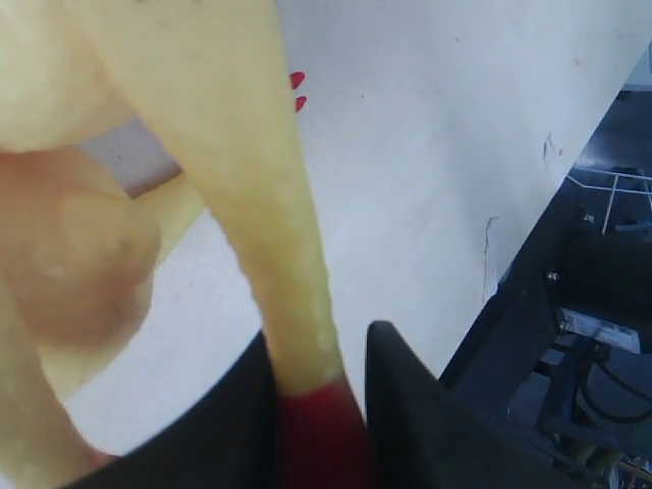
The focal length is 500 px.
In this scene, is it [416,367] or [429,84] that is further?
[429,84]

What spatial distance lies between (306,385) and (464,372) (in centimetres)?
33.8

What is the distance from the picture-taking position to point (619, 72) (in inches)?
20.09

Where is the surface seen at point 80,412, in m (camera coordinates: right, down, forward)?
(-0.093, 0.073, 0.194)

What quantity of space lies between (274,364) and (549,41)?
0.397 metres

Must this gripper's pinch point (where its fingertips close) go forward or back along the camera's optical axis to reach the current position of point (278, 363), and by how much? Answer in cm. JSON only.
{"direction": "back", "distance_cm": 2.5}

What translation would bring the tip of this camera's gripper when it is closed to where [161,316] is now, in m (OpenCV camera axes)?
(-0.069, 0.007, 0.090)

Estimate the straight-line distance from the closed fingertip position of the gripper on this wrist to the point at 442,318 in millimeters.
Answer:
256

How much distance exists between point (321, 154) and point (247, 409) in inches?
7.46

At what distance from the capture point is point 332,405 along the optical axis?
86mm

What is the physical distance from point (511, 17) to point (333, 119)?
188mm

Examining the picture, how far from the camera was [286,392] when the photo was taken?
0.284 ft

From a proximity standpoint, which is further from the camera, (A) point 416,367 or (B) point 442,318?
(B) point 442,318

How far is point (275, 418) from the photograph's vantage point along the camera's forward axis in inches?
3.00

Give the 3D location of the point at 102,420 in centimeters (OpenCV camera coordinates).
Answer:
(-8.8, 7.8, 20.0)

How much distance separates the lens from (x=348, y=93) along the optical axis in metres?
0.262

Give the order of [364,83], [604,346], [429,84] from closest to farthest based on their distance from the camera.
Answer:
[364,83] → [429,84] → [604,346]

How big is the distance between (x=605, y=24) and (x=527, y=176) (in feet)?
0.605

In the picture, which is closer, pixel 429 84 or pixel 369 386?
pixel 369 386

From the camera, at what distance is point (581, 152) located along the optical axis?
47.5 cm

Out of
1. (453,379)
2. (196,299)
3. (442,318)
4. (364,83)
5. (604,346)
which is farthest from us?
(604,346)

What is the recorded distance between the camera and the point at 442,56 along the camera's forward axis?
0.311 metres

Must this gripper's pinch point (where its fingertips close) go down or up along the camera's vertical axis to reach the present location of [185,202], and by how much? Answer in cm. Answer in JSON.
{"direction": "up", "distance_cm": 4.0}

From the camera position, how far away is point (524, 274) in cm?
41.4

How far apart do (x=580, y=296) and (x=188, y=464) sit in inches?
16.41

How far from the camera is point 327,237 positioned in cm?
26.7

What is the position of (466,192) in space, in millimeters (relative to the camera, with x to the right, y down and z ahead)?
(100, -21, 354)
